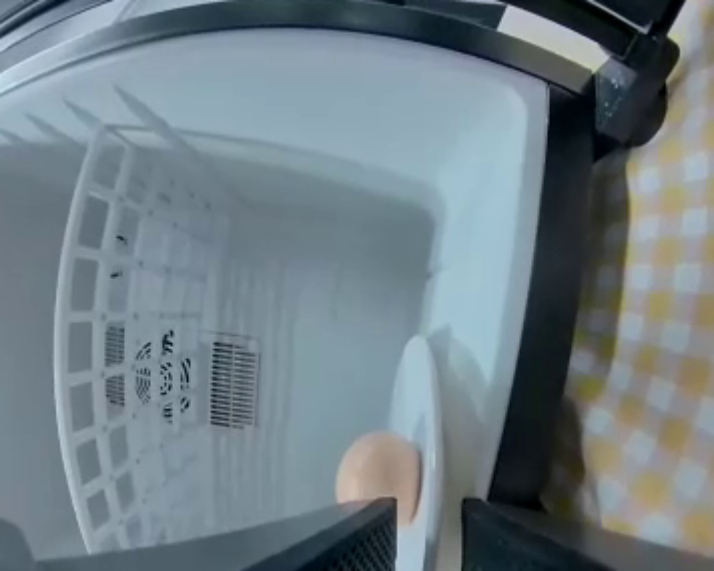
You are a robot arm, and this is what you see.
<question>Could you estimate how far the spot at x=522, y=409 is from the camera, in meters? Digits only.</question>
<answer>0.083</answer>
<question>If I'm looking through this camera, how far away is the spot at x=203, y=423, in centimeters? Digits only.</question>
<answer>29.5</answer>
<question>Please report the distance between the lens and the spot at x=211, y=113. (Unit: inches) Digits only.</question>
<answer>6.3</answer>
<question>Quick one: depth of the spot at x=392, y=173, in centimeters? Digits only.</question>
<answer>19.9</answer>
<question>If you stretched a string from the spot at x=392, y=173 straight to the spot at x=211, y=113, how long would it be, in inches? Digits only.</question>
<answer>4.4</answer>
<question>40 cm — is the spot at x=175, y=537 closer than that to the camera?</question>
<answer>yes</answer>
